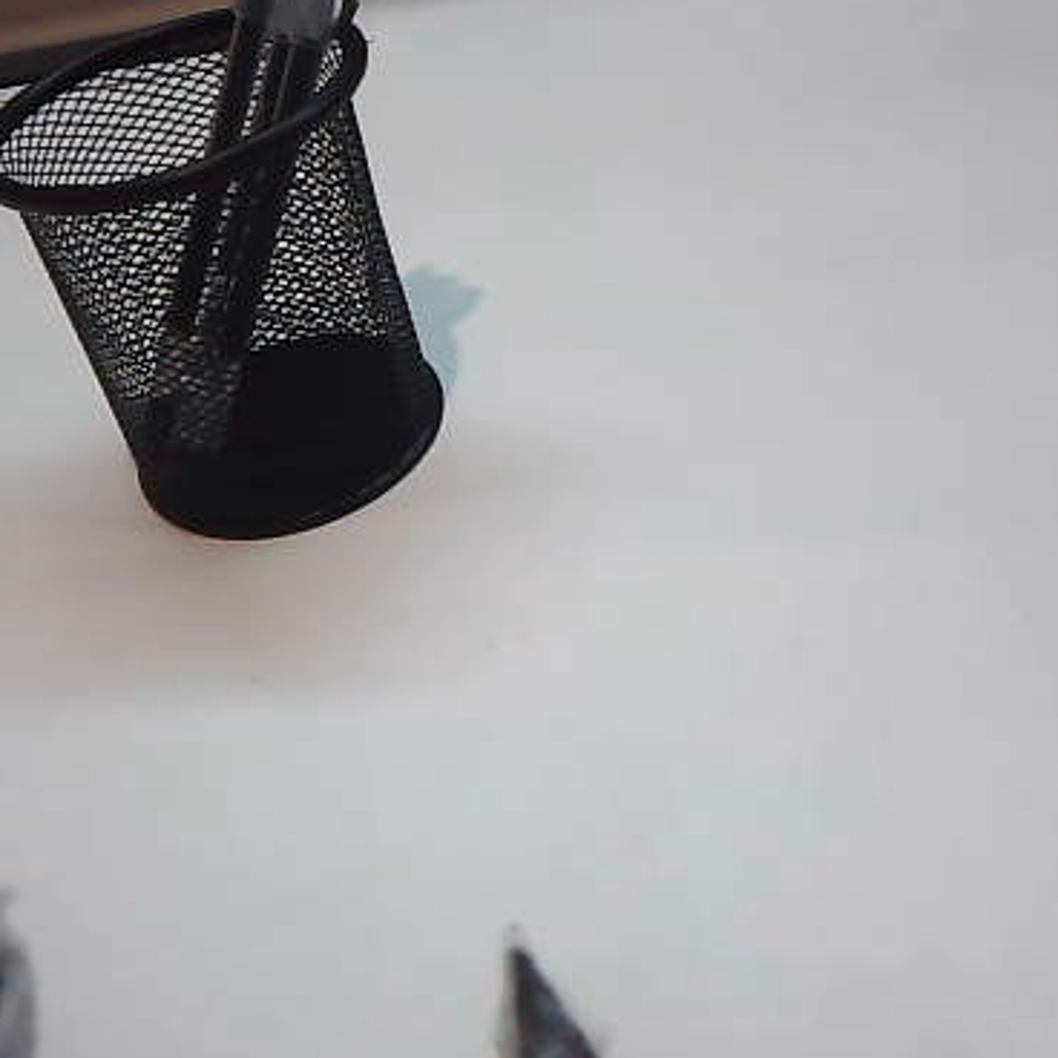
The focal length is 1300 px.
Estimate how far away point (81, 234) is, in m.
0.265
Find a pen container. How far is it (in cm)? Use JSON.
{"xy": [271, 406], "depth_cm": 30.2}
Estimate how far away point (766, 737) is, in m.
0.240
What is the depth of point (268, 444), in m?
0.306
